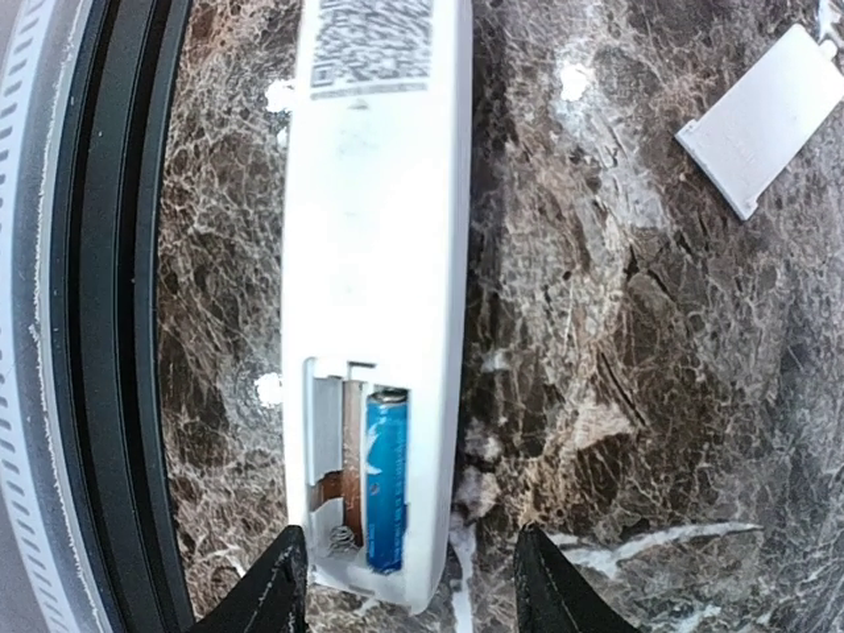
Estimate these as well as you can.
From the end effector fingertips to the blue battery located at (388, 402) it is 3.6 centimetres.
The fingertips would draw even with the small white battery cover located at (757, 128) after a forward move of 3.4 centimetres.
To line the gripper up with the small white battery cover, it needs to move 8.7 centimetres right.
